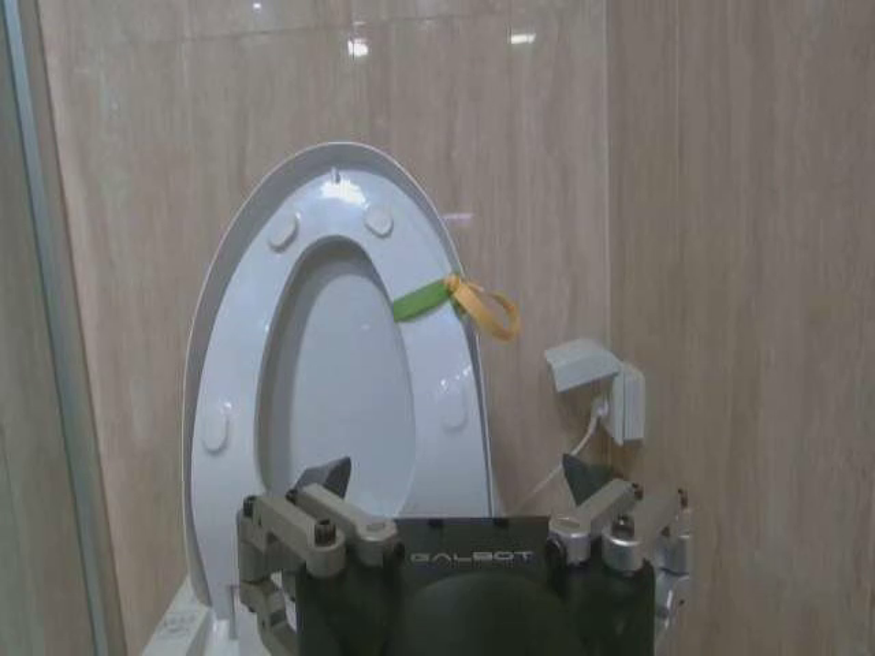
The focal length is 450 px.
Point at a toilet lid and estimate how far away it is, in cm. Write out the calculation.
Position in the image: (305, 376)
Endpoints: (184, 390), (477, 361)
Size in pixels = sqrt((477 - 184)^2 + (390 - 361)^2) = 294 px
Physical size ≈ 37.1 cm
Depth = focal length * physical size / size in pixels = 450 * 37.1 / 294 = 56.8 cm
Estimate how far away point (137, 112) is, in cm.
84.7
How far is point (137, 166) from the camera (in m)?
0.861
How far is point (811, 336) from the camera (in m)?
0.425
